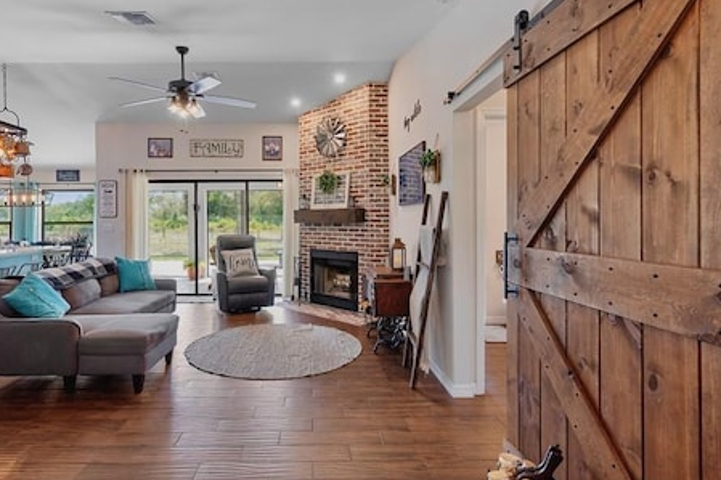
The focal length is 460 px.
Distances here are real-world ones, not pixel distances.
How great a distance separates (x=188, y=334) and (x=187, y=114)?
2.41 m

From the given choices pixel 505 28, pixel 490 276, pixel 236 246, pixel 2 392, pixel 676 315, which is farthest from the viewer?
pixel 236 246

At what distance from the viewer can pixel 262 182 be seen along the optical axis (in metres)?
7.64

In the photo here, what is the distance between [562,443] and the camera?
1895mm

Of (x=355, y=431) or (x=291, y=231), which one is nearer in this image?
(x=355, y=431)

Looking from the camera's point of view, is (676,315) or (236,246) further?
(236,246)

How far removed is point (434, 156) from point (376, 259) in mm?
2402

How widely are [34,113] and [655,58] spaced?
823 cm

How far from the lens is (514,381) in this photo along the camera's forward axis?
2268mm

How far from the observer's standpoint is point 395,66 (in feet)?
17.0

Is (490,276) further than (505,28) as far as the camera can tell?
Yes

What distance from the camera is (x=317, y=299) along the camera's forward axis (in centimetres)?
669

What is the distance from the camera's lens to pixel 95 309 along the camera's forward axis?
4380 millimetres

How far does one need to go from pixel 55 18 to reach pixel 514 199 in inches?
133

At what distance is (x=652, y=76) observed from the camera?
4.70ft

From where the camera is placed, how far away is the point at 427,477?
2.37 meters

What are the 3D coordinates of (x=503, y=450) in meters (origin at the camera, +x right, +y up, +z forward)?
(0.75, -1.13, 2.63)

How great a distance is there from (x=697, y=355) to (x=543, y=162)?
2.97 ft

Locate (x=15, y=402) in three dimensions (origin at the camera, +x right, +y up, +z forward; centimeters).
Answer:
(-243, -114, 303)

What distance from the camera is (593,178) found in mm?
1698

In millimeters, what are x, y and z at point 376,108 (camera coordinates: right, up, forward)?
(174, 1659, 5763)

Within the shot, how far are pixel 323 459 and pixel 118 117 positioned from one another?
6611 mm

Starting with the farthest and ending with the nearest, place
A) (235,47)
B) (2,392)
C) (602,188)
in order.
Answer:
1. (235,47)
2. (2,392)
3. (602,188)
